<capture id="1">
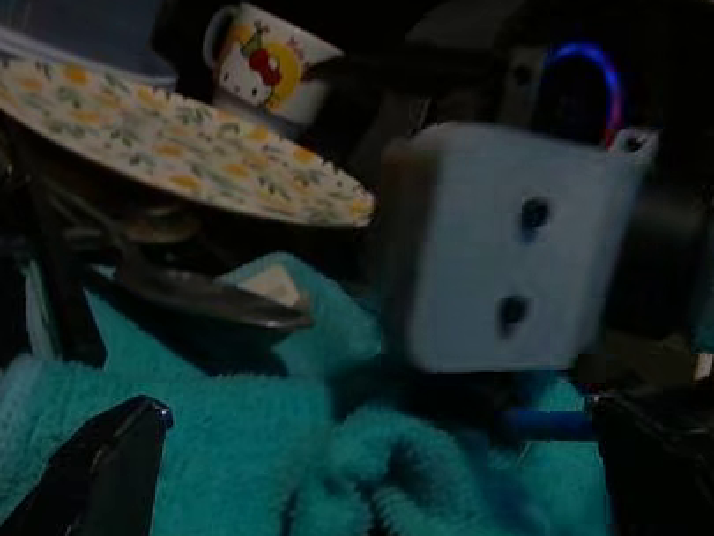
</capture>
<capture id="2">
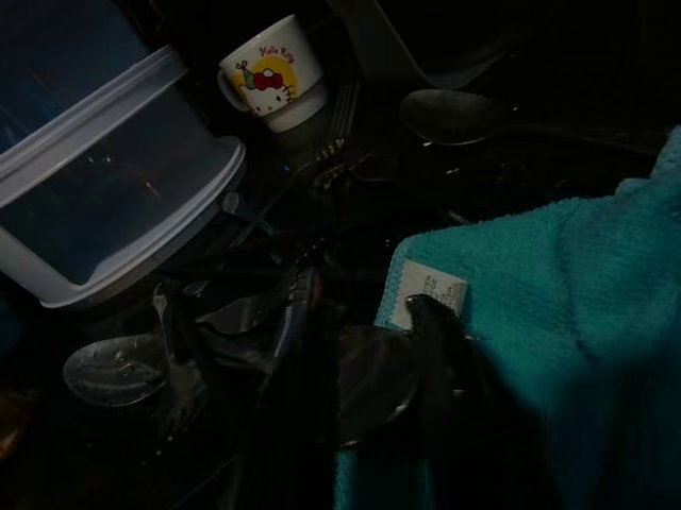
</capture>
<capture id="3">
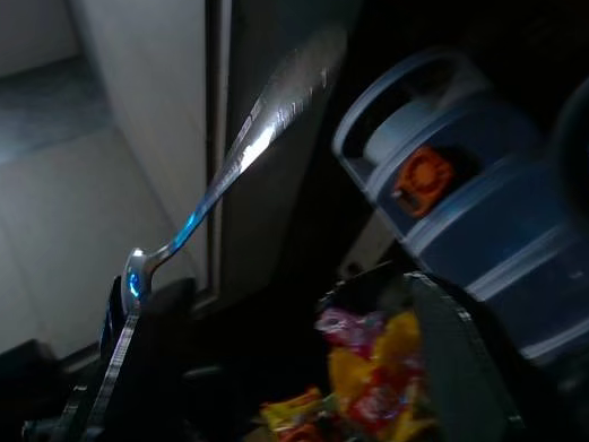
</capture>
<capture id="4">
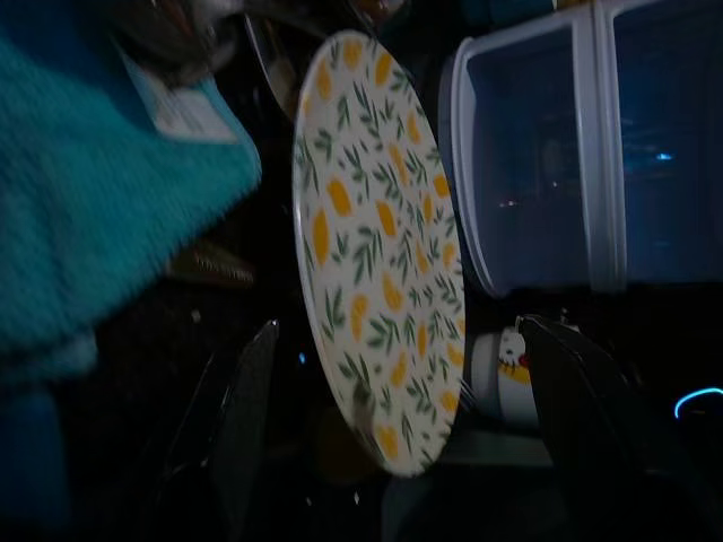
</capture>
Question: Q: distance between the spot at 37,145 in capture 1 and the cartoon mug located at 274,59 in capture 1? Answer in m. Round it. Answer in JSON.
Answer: {"answer_m": 0.26}

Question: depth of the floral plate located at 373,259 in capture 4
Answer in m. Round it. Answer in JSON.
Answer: {"answer_m": 0.22}

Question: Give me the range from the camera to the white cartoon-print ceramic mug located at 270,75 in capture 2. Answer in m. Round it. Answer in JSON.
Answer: {"answer_m": 0.40}

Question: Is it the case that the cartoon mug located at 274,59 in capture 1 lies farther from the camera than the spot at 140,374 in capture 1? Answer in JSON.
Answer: {"answer": true}

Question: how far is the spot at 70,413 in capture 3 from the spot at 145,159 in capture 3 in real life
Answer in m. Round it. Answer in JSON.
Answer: {"answer_m": 1.20}

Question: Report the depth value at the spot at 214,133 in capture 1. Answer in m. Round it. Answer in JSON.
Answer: {"answer_m": 0.43}

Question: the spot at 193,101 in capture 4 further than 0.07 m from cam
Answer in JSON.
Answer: {"answer": true}

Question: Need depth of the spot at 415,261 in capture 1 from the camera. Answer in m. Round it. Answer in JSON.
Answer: {"answer_m": 0.15}

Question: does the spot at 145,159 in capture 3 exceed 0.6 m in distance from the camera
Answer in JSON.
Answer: {"answer": true}

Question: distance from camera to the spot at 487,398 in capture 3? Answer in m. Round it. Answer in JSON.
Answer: {"answer_m": 0.07}

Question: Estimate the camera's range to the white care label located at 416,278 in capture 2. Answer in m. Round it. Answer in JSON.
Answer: {"answer_m": 0.14}

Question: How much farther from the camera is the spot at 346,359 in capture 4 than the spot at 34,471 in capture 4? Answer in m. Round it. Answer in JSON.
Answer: {"answer_m": 0.10}

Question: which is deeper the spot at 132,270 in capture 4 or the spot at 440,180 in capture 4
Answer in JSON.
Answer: {"answer": "spot at 440,180 in capture 4"}

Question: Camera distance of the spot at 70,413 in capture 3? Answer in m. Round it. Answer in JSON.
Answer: {"answer_m": 0.07}

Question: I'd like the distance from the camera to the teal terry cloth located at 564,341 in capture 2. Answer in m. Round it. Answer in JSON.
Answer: {"answer_m": 0.09}

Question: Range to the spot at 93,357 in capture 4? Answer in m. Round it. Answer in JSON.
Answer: {"answer_m": 0.09}

